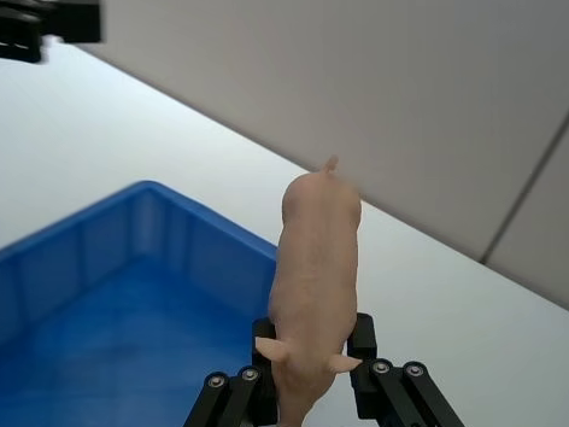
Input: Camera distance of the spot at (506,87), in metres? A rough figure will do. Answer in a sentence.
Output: Seen from the camera, the spot at (506,87) lies at a depth of 0.43 metres.
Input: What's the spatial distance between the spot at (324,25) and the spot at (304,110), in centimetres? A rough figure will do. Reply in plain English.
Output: Straight-line distance, the spot at (324,25) to the spot at (304,110): 10 centimetres.
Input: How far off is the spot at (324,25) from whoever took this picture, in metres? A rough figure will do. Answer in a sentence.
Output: The camera sees the spot at (324,25) at a depth of 0.51 metres.
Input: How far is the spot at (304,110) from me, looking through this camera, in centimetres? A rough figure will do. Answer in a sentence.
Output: From where the picture was taken, the spot at (304,110) is about 57 centimetres away.
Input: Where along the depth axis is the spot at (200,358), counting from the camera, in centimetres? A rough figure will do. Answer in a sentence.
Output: The spot at (200,358) sits 34 centimetres from the camera.
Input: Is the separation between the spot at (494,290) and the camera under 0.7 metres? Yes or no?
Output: Yes.
